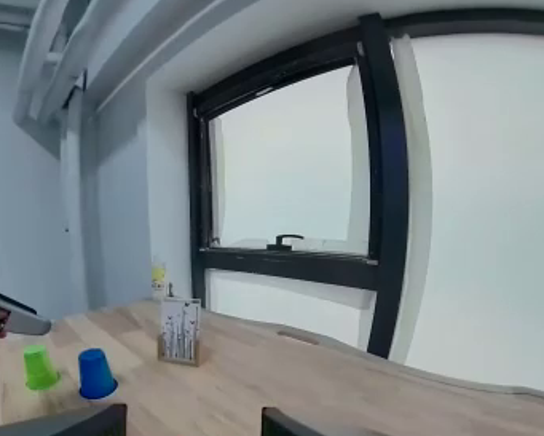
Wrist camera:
Question: Tell me the distance between the camera and point [32, 96]. [m] Just the number.
Answer: 1.10

Question: what is distance of point [150, 222] to the camera
[m] Just the number.
Answer: 1.03

Question: Estimate depth: point [56, 253]. [m] Just the number.
Answer: 1.32

Question: Camera-to-point [238, 245] range, in m? Just the number.
Answer: 1.23

Question: Point [176, 91] nearer to the lens than point [386, 289]?
Answer: nope

Question: How far does the camera sit from point [193, 267], in m? Just the number.
Answer: 1.23

